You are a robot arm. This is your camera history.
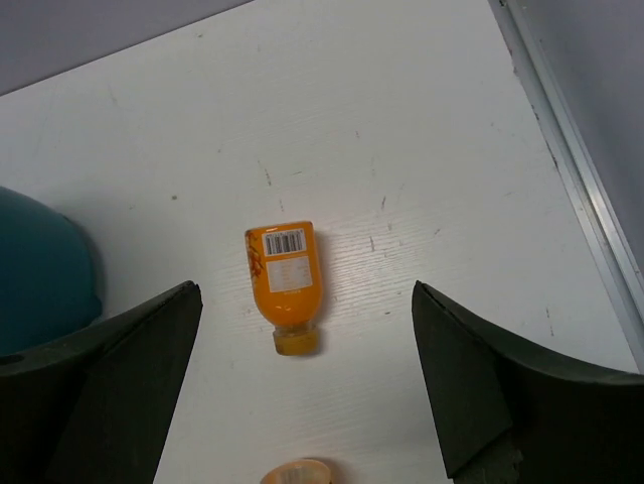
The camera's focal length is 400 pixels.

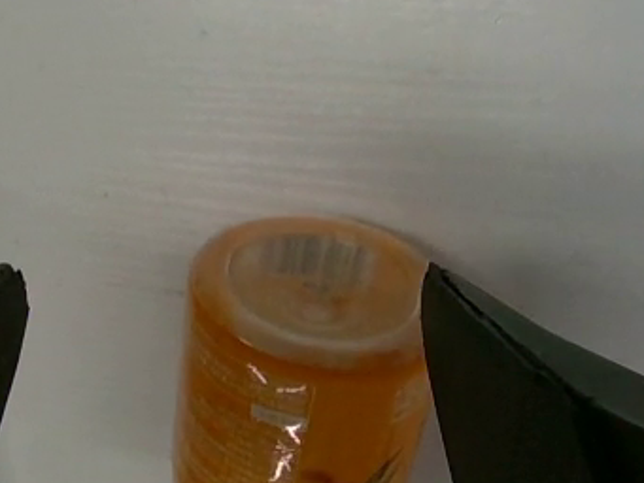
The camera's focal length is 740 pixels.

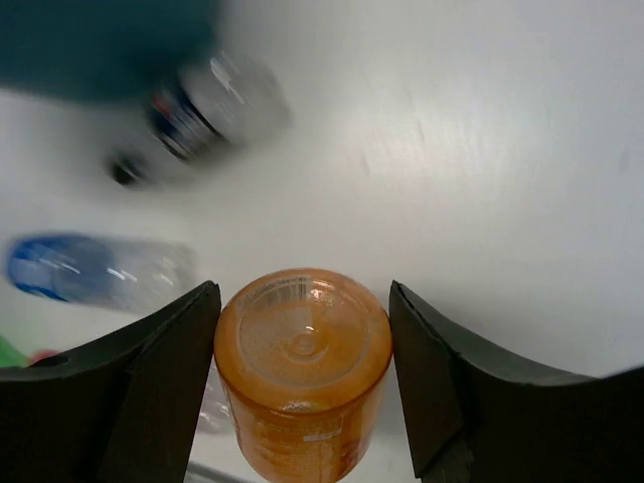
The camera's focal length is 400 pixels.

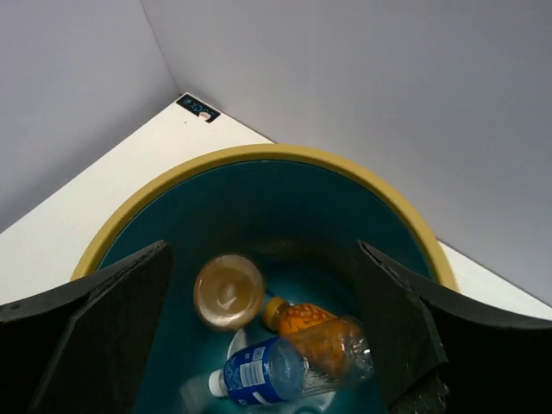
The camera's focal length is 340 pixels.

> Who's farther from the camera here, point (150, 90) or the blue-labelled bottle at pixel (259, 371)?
point (150, 90)
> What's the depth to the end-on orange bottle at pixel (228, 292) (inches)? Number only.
13.6
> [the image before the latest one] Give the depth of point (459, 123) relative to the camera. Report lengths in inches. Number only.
11.2
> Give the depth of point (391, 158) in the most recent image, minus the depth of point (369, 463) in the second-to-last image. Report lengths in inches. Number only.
5.5
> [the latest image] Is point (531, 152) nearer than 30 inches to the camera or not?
Yes
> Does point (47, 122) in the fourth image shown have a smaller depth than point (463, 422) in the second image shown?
No
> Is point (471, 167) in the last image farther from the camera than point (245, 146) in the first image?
No
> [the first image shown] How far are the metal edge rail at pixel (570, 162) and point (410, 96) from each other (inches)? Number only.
6.8
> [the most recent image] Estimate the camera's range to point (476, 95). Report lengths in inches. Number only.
12.6
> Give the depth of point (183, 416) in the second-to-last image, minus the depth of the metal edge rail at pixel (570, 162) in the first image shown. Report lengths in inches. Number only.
-10.8
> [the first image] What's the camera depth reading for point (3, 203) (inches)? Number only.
13.5
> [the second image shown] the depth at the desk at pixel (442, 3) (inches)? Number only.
7.9
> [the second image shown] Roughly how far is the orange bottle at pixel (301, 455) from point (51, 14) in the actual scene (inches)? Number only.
5.8
